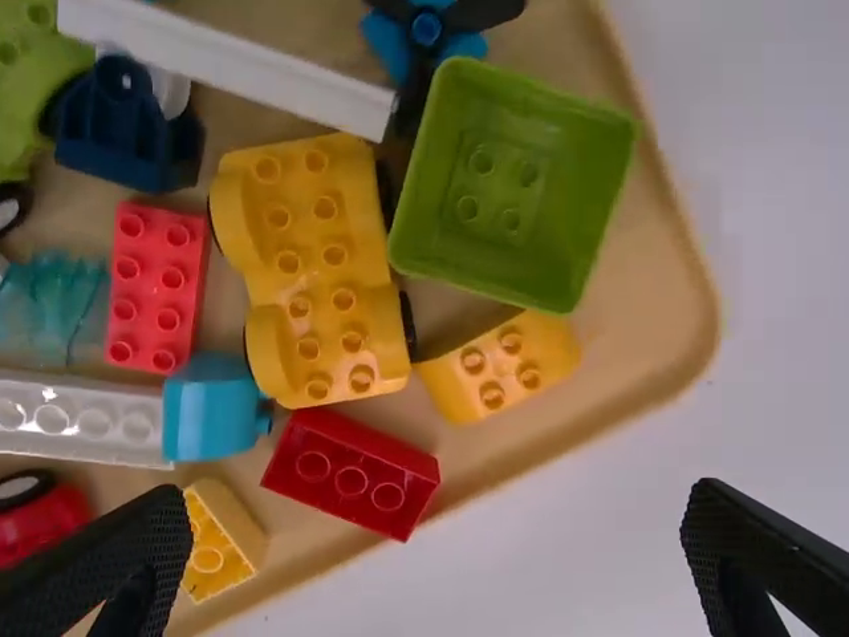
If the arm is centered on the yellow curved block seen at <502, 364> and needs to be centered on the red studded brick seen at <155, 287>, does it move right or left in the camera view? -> left
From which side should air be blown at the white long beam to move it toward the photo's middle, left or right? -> left
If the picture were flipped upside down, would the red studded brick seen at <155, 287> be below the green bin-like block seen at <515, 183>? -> no
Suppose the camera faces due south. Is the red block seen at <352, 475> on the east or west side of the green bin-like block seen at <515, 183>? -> east
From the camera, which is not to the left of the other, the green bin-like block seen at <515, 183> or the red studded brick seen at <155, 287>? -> the green bin-like block
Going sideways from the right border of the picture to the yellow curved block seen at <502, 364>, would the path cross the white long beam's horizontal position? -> no
